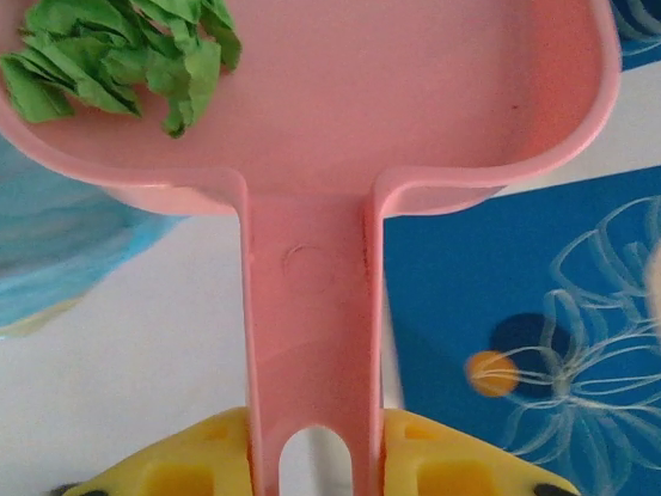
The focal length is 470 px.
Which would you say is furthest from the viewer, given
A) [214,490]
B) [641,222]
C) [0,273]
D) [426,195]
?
[641,222]

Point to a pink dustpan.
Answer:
(408, 83)

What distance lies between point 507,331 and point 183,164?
1.885 ft

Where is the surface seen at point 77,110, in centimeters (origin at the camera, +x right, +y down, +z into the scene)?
(-6.1, -3.3, 11.2)

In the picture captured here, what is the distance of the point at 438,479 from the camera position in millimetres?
69

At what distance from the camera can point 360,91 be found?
5.01 inches

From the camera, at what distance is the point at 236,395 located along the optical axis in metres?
0.567

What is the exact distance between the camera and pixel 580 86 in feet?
0.336

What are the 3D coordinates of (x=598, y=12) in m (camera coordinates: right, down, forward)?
(0.056, -0.049, 0.101)

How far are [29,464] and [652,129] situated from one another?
683 millimetres

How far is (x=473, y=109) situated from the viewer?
0.412 feet

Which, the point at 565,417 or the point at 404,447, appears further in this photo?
the point at 565,417

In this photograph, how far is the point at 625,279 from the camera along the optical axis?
0.545 meters

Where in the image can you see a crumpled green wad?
[122, 47]

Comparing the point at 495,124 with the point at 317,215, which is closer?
the point at 317,215

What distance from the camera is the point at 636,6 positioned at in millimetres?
525

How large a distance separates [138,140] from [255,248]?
58mm

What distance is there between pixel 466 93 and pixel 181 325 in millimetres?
450

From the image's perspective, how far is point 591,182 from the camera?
557 mm
